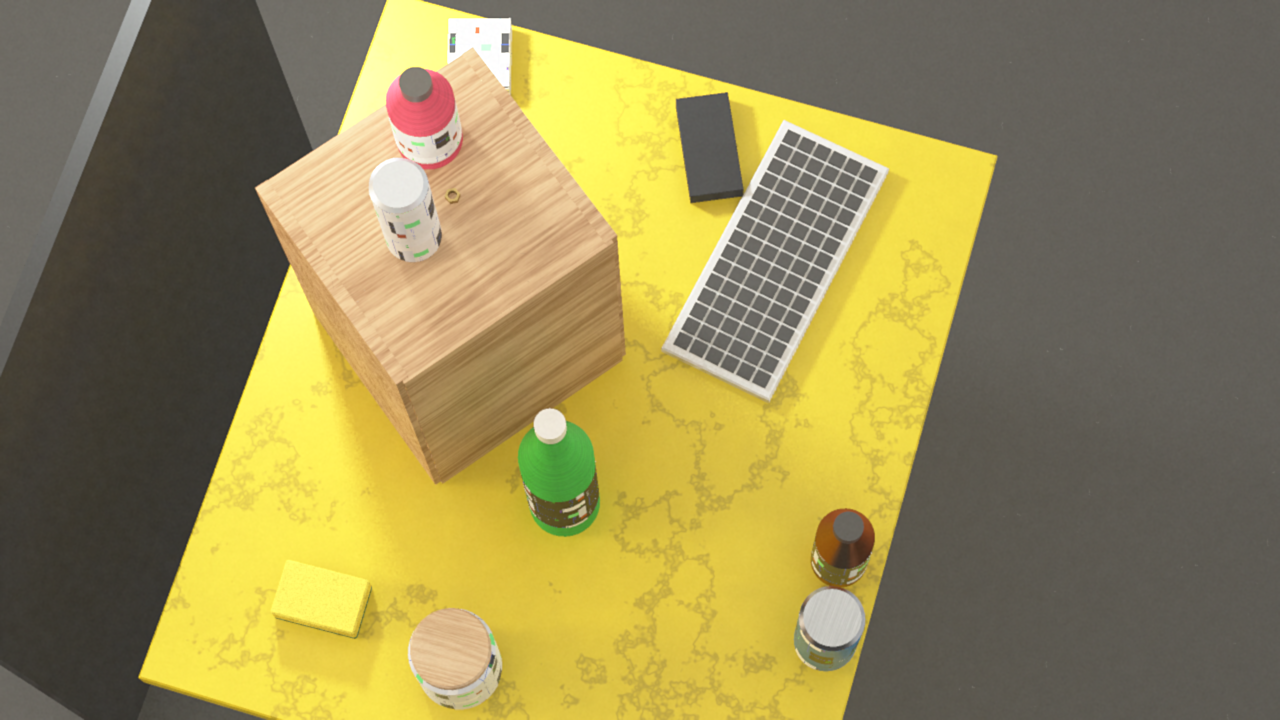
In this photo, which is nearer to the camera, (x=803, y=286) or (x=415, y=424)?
(x=415, y=424)

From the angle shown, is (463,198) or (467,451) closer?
(463,198)

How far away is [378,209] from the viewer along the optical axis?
2086 millimetres

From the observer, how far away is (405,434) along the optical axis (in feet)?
8.043

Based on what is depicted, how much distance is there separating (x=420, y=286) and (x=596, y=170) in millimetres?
477

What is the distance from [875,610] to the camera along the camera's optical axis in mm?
3261

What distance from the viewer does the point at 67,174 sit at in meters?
2.444

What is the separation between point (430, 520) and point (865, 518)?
0.468 m

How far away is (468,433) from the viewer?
95.27 inches

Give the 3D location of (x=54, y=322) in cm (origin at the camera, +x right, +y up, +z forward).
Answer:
(-62.0, 4.0, 248.7)

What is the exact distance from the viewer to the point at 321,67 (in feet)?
11.566

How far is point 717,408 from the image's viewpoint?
2.534 metres

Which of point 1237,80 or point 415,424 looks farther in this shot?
point 1237,80

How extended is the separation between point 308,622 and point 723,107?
728mm

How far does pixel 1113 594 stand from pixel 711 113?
105.6 cm

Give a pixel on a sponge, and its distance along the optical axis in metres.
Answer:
(321, 599), 2.448 metres

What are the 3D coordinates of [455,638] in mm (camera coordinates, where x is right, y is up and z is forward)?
(-184, -278, 2344)

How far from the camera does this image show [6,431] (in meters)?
2.438
